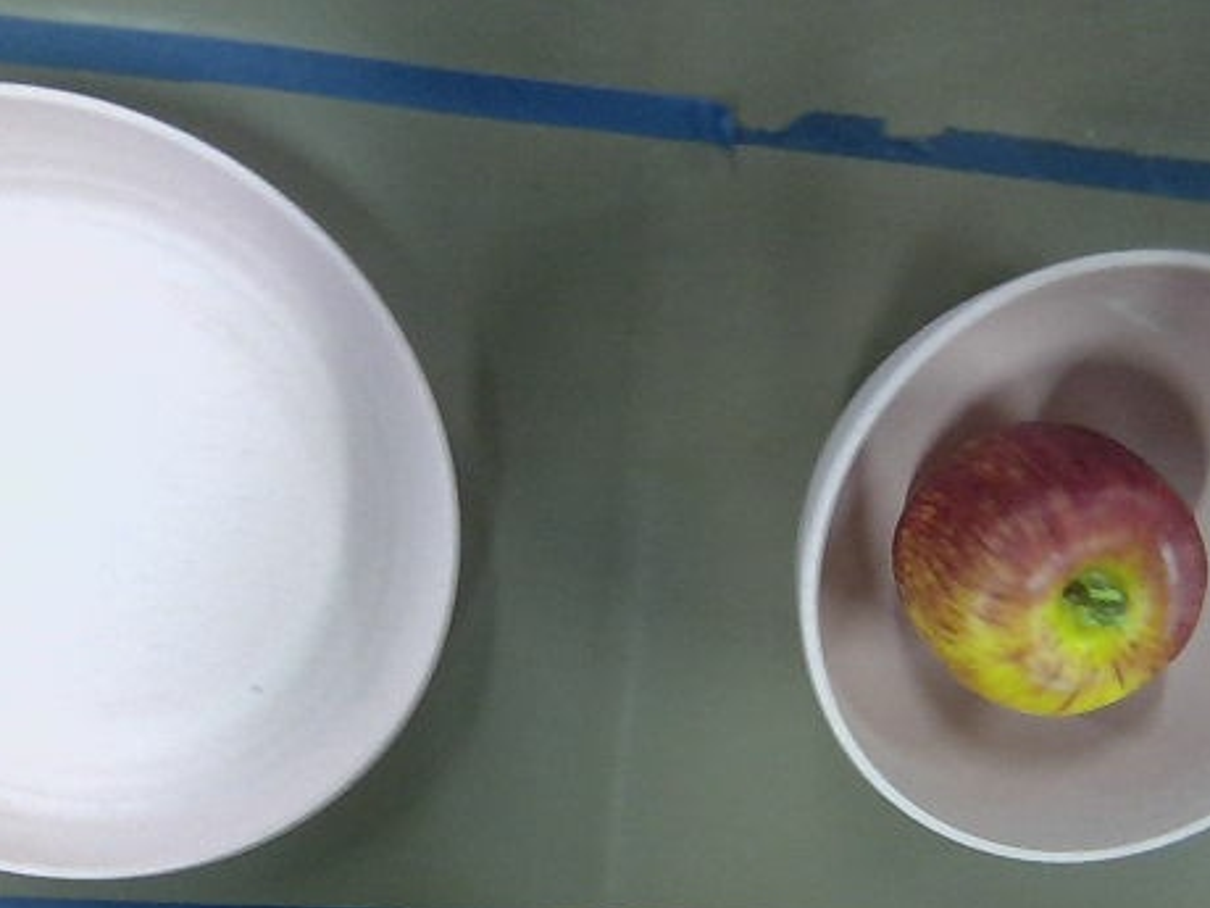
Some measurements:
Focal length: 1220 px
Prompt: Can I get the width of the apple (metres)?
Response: Around 0.066 m.

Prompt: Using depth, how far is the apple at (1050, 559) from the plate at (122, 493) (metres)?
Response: Around 0.235 m.

